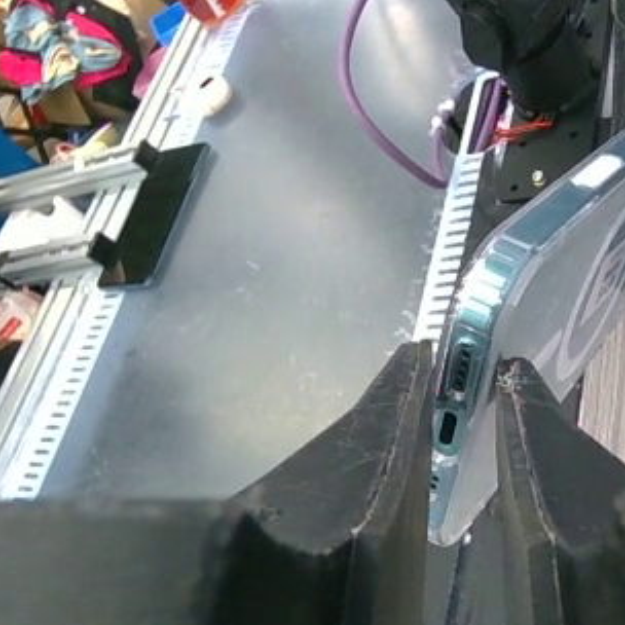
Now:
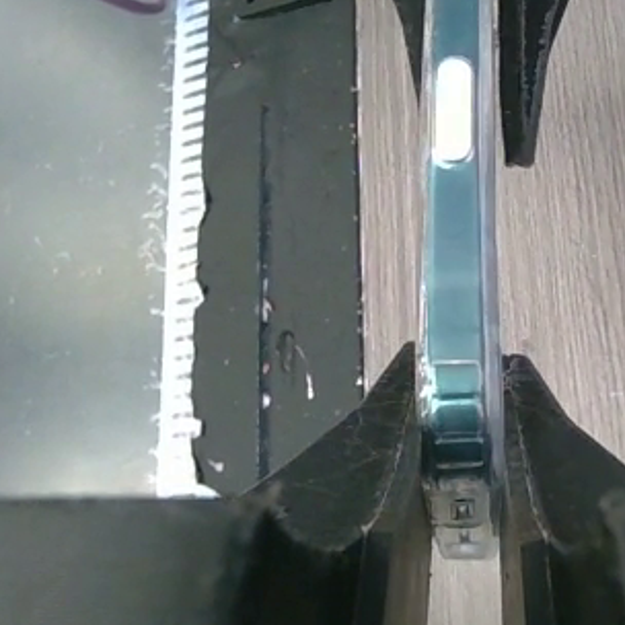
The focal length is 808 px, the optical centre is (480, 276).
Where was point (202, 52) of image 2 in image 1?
[464, 225]
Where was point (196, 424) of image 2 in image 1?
hidden
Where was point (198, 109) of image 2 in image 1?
[452, 271]
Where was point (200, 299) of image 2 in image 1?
hidden
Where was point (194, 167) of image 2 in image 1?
[438, 319]
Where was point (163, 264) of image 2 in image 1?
hidden
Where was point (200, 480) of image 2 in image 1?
hidden
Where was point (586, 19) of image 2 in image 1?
out of view
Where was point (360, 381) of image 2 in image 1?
hidden
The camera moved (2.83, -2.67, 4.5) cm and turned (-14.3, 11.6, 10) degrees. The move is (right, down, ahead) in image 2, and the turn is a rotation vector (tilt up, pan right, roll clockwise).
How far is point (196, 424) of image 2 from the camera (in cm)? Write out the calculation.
In image 1: hidden, so can't triangulate
Estimated depth ≈ 43.8 cm
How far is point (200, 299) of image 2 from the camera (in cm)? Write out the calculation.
In image 1: hidden, so can't triangulate
Estimated depth ≈ 45.6 cm
